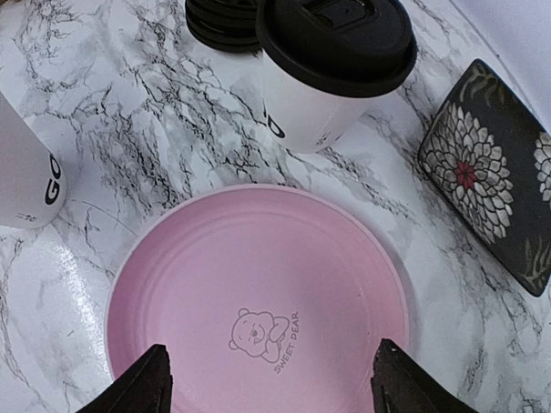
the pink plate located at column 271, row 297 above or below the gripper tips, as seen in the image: above
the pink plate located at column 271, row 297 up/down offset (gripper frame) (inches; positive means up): -2.4
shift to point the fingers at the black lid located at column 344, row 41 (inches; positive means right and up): (1.3, 3.8)
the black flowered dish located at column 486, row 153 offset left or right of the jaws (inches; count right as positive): 8.5
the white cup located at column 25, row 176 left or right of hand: left
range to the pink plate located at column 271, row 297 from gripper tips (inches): 4.5
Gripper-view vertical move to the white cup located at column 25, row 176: up
